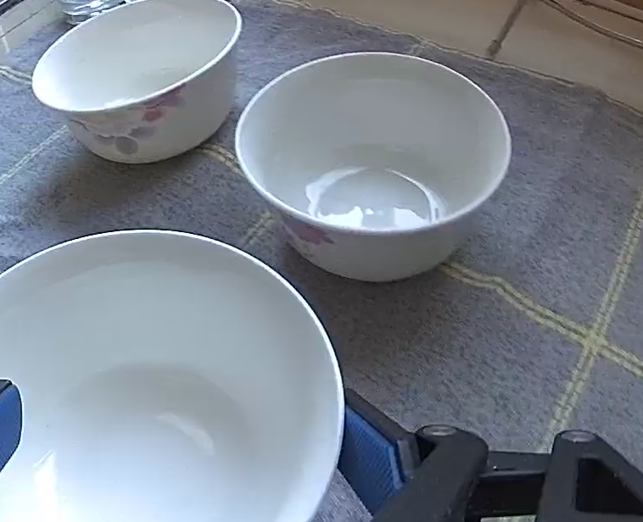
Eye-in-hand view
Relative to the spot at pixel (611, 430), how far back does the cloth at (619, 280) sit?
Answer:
4.2 cm.
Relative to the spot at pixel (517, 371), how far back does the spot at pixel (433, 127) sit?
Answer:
4.3 cm.
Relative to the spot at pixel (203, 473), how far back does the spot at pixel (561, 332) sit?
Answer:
9.8 cm.
